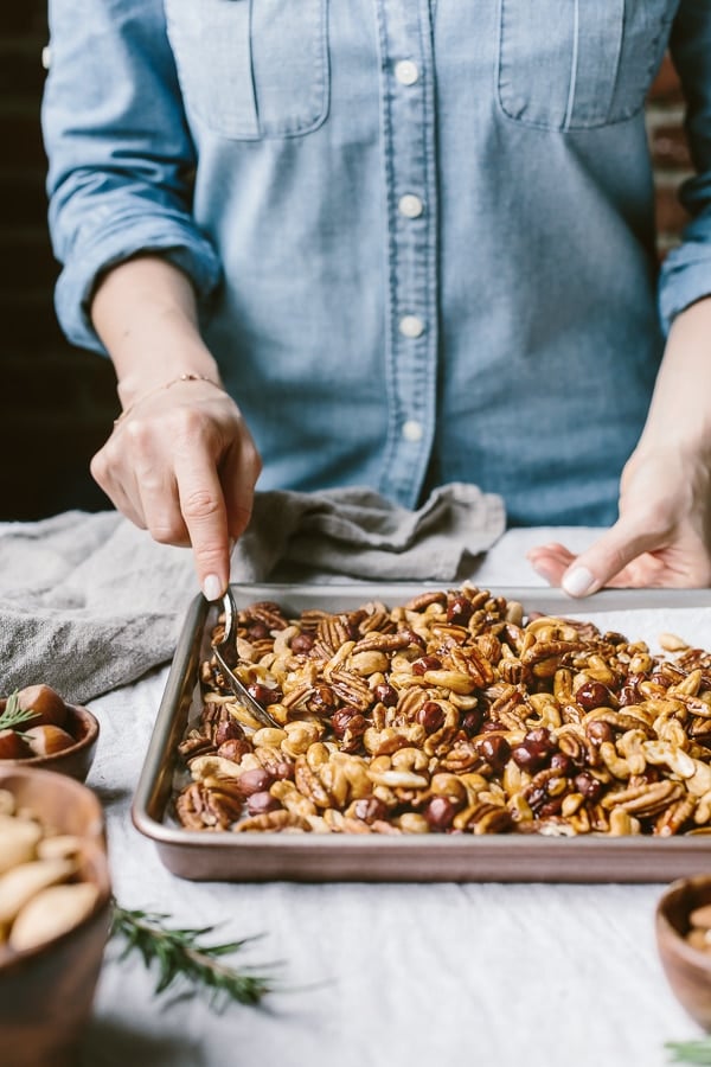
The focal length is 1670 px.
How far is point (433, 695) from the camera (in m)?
0.712
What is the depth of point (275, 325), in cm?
99.2
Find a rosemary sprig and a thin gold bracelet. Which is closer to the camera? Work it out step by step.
Rosemary sprig: pixel (187, 958), depth ≈ 58.3 cm
Thin gold bracelet: pixel (166, 387), depth ≈ 82.6 cm
Comparison: 58.3 < 82.6
Closer: rosemary sprig
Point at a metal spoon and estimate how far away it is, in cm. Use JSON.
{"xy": [232, 662], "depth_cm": 76.7}
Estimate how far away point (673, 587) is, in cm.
85.8
